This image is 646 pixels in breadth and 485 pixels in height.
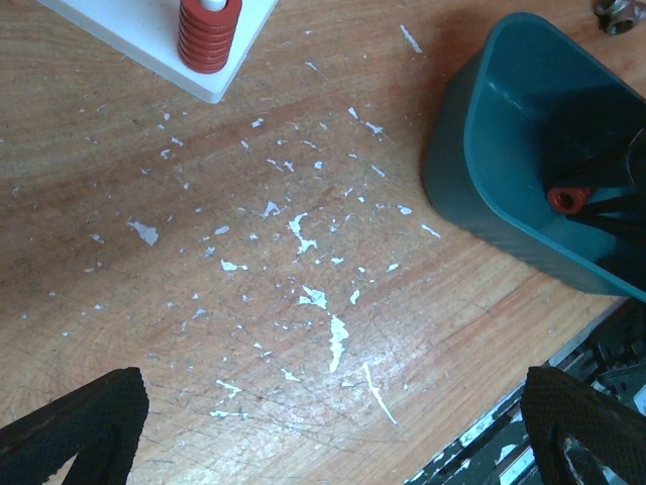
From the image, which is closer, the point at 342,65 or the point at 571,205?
the point at 342,65

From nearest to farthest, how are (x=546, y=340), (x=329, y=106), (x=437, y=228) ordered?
(x=329, y=106) < (x=437, y=228) < (x=546, y=340)

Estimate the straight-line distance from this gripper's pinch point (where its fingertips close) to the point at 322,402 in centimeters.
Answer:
17.6

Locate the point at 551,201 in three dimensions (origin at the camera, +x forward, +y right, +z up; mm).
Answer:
(350, 199, 41)

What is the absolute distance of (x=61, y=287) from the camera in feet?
0.686

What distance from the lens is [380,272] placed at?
0.934ft

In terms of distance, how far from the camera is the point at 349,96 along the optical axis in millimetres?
292

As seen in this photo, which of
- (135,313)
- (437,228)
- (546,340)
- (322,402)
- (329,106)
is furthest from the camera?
(546,340)

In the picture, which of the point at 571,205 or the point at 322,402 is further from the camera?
the point at 571,205

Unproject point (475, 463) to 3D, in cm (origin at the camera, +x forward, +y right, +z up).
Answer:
(30.1, 11.3, -16.7)

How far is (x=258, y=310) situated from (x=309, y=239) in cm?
5.7

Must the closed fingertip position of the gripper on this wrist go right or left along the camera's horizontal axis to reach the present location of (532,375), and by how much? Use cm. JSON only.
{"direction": "right", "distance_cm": 4.6}

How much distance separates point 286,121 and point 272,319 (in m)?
0.134

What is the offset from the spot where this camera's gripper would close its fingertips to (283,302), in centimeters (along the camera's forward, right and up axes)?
(15.9, -3.1, -0.2)

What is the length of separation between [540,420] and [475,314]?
0.239 metres

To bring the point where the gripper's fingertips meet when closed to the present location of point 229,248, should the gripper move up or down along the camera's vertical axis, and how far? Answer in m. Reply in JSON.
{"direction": "up", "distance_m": 0.033}

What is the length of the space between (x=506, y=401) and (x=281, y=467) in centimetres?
19.1

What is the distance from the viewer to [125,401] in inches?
3.45

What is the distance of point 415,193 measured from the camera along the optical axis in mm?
305

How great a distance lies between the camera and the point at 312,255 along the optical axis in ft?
0.874

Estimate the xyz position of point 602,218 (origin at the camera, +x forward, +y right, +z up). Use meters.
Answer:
(0.317, 0.222, 0.023)

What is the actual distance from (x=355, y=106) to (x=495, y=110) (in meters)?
0.138

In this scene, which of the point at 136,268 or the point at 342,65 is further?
the point at 342,65

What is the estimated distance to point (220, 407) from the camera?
23.3 cm

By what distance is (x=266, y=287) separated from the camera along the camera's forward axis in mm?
252

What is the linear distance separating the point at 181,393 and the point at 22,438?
17.7 cm

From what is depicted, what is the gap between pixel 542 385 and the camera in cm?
8.5
